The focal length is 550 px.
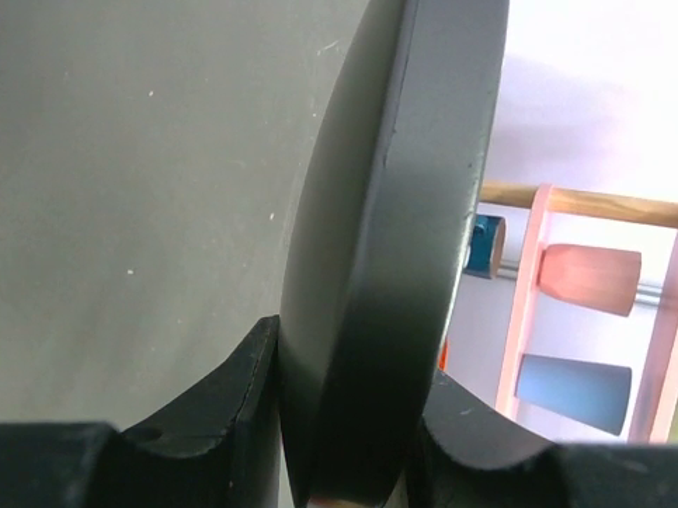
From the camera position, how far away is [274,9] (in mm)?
416

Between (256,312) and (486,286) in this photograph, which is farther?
(486,286)

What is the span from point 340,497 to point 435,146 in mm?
56

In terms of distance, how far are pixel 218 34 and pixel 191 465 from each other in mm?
360

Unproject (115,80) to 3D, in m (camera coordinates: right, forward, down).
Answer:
(-0.121, 0.295, -0.094)

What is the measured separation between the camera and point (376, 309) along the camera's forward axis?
0.245 ft

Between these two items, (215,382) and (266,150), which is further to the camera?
(266,150)

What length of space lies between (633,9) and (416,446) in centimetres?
62.6

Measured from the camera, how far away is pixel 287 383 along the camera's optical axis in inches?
4.05

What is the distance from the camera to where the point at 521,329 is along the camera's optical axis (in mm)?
656

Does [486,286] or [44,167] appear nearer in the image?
[44,167]

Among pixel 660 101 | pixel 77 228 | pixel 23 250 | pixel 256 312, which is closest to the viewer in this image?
pixel 23 250

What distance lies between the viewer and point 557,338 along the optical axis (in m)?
0.988

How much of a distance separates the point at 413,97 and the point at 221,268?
1.161 feet

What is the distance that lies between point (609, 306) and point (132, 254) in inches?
22.93

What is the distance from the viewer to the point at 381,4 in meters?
0.090

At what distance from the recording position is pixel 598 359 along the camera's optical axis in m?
0.952

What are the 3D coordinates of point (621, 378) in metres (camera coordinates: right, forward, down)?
(0.346, 0.672, 0.152)

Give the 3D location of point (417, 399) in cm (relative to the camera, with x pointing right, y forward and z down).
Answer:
(1.1, 7.8, 2.1)

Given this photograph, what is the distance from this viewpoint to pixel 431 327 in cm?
7.5

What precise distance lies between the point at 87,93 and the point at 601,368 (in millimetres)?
660

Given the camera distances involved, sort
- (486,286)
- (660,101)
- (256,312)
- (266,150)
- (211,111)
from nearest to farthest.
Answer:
(211,111) → (266,150) → (256,312) → (660,101) → (486,286)

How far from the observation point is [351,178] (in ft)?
0.273
